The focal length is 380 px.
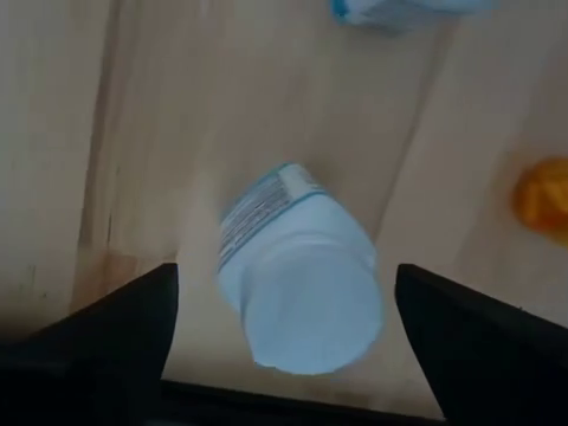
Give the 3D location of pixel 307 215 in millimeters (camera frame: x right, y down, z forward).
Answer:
(7, 1, 115)

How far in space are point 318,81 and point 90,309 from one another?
0.130 metres

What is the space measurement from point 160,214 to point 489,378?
0.464ft

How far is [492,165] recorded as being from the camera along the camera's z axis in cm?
19.0

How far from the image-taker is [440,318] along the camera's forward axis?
0.284 ft

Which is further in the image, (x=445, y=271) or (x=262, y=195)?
(x=445, y=271)

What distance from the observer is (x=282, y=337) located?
0.103m

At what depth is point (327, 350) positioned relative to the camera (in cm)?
10.5

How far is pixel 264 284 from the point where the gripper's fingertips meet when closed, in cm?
1.0

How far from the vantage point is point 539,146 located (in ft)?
0.624

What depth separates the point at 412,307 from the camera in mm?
98

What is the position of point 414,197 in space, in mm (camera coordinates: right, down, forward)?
(63, -8, 190)

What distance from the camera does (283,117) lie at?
0.550ft

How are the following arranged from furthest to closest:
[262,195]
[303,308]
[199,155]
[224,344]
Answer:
1. [224,344]
2. [199,155]
3. [262,195]
4. [303,308]

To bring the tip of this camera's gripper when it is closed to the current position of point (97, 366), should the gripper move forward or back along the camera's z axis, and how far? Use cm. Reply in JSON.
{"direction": "back", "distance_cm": 5.0}

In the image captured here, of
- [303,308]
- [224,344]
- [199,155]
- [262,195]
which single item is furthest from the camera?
[224,344]

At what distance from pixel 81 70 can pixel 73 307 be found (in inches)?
4.38

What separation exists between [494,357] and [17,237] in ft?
0.613

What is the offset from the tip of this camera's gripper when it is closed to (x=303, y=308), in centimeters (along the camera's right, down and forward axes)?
(0.3, 0.6, -0.6)

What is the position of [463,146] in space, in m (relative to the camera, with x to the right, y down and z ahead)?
(0.083, -0.031, 0.185)

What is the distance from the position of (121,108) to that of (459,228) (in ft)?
0.559

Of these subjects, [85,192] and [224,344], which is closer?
[85,192]

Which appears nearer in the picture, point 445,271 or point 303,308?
point 303,308

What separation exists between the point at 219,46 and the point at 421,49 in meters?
0.086

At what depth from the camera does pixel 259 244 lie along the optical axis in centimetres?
11.5

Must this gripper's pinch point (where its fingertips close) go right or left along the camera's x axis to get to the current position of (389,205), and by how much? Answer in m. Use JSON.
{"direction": "right", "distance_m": 0.048}

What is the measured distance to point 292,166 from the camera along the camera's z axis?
0.542 feet
